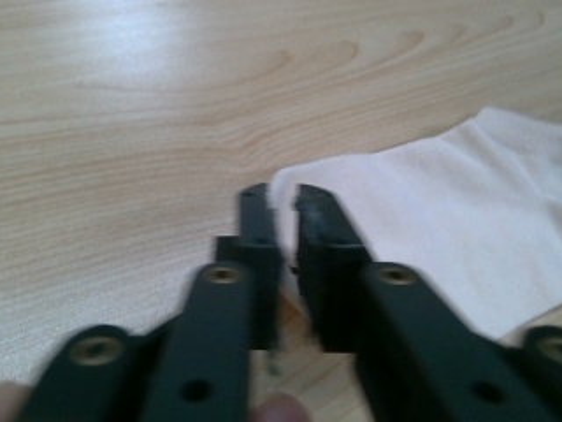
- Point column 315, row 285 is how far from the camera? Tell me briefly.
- I'd say 8.4 cm.
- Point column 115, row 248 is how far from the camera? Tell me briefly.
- I'd say 11.8 cm.
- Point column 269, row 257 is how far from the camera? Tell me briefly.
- I'd say 8.1 cm.
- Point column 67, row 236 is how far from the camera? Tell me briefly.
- I'd say 11.5 cm.
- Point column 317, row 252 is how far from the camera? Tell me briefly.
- I'd say 8.2 cm.
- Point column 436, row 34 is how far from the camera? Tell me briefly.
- I'd say 23.3 cm.
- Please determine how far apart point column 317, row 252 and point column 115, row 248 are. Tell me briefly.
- It's about 7.1 cm.
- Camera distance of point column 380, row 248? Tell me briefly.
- Around 13.8 cm.
